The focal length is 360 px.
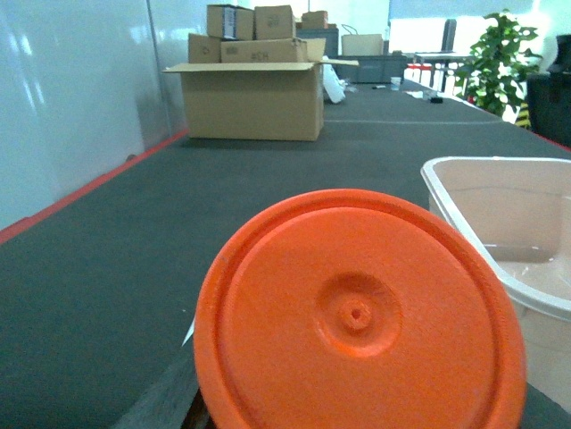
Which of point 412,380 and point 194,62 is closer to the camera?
point 412,380

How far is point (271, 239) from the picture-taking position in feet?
0.220

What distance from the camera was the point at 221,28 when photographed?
1.127 m

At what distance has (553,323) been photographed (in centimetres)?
24.3

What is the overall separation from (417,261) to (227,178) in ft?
2.857

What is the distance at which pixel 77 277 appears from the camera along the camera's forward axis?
538mm

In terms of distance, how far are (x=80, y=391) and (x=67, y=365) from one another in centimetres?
4.3

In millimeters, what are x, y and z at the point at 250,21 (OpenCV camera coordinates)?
(-130, -632, 1129)

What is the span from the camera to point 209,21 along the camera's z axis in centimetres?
113.7

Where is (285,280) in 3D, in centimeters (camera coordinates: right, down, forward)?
(-0.1, 1.1, 6.6)

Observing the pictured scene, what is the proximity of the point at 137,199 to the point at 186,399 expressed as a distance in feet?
2.663

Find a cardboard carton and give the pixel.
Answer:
(252, 99)

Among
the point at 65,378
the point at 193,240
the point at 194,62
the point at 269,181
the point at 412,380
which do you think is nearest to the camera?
the point at 412,380

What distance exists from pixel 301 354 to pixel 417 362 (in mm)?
21

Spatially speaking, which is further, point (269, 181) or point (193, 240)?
point (269, 181)

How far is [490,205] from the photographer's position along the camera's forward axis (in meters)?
0.519

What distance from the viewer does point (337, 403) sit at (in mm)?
62

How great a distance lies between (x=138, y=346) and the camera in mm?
413
